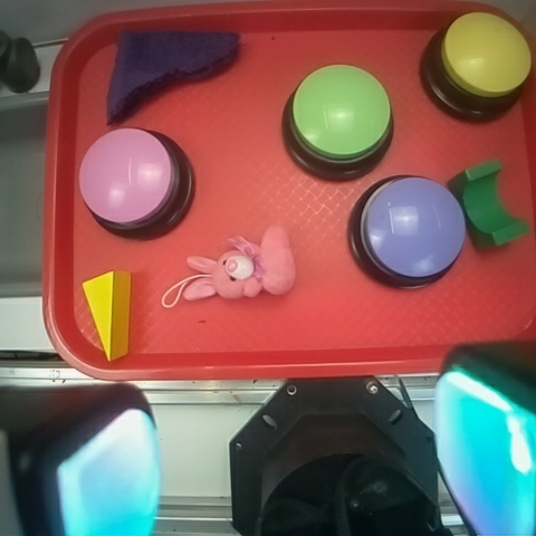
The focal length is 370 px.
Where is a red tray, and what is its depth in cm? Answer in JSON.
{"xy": [342, 324], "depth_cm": 29.3}
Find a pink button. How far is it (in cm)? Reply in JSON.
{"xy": [126, 168], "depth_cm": 25.9}
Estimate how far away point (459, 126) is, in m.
0.30
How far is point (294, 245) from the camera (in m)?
0.29
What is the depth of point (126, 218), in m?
0.26
